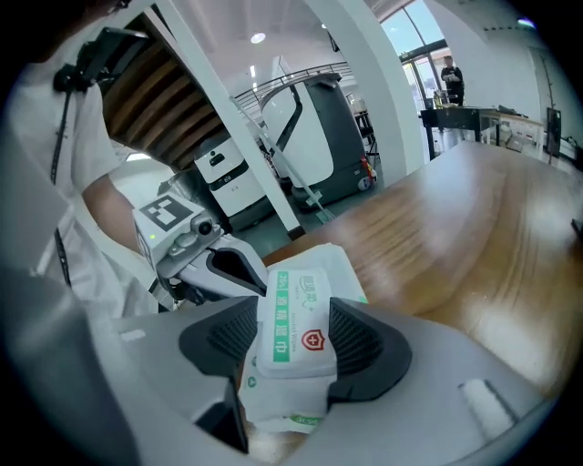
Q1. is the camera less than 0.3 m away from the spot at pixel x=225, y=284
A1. yes

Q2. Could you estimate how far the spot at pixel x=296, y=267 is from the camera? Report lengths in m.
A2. 0.161 m

